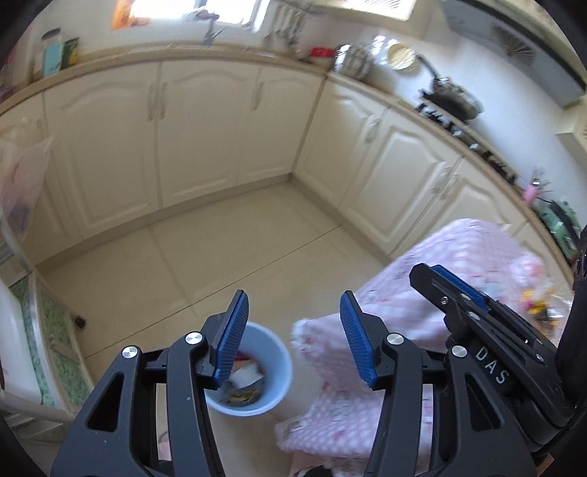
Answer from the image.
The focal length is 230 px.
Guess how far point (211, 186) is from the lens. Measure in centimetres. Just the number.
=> 106.6
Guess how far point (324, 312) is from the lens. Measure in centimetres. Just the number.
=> 91.4
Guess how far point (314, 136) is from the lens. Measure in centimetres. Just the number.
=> 121.5
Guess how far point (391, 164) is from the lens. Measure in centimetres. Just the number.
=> 96.2
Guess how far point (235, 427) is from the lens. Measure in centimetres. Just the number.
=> 51.0
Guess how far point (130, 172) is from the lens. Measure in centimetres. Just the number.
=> 68.7
